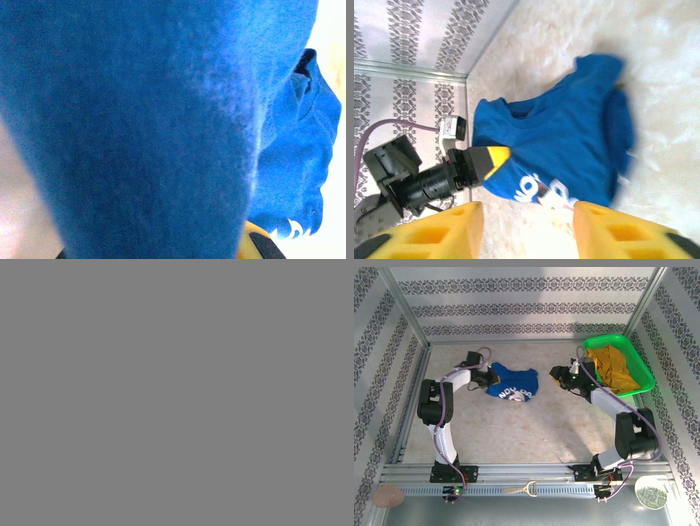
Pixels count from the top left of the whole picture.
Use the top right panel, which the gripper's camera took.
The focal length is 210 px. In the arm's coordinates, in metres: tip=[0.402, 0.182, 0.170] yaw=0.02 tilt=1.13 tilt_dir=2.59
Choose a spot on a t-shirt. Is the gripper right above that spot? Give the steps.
T-shirt: at (565, 146)
Spot straight below the gripper: (697, 180)
Gap right in the picture ≈ -0.108 m
Gap up in the picture ≈ 0.027 m
Picture right, in the arm's axes = (cos(yaw), sin(yaw)) = (cos(0.02), sin(0.02)) = (1.000, 0.020)
Picture up, in the arm's axes = (-sin(yaw), cos(yaw)) = (-0.020, 1.000)
Move = gap right × picture right + gap up × picture up = -0.108 × (1.000, 0.020) + 0.027 × (-0.020, 1.000) = (-0.109, 0.025) m
New position = tip + move = (0.402, 0.182) + (-0.109, 0.025) = (0.293, 0.207) m
Length of the move = √((-0.109)² + 0.025²) = 0.112 m
Lined up (within 0.02 m)? 0.112 ≥ 0.02, so no
